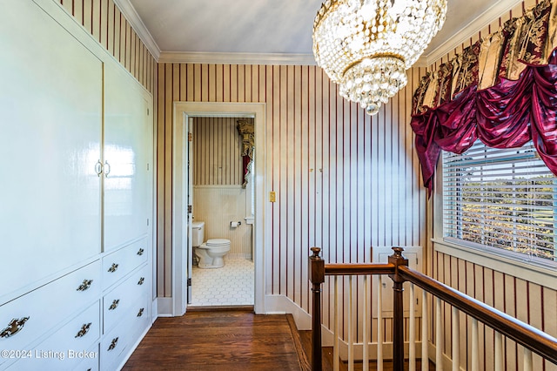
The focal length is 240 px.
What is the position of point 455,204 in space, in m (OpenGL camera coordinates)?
(1.67, -0.18, -2.25)

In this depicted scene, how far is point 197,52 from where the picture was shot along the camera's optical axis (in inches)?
93.6

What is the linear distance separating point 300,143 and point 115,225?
1.73 m

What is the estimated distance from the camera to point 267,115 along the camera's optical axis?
8.03 ft

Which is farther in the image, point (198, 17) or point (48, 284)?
point (198, 17)

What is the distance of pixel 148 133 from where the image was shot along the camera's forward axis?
7.12 ft

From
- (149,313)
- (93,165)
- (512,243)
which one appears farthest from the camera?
(149,313)

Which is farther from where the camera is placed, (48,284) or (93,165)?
(93,165)

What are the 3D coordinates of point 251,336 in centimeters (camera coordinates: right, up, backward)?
(-23, -129, -203)

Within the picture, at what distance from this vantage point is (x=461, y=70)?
190 cm

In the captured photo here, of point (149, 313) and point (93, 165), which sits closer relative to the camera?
point (93, 165)

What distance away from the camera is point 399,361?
1.46m

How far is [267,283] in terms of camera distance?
2426 millimetres

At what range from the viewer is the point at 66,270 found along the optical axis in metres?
1.17

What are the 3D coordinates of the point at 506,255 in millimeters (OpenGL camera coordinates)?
(1663, -512, -1738)

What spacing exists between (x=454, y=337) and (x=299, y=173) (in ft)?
5.55

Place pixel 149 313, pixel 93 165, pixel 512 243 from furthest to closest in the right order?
pixel 149 313, pixel 512 243, pixel 93 165

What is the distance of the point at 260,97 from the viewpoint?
2447 mm

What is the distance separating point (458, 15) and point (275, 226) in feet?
7.68

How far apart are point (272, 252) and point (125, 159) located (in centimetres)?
154

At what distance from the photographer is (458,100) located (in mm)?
1927

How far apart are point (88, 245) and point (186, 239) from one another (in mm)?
1175

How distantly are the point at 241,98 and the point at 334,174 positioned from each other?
124 cm
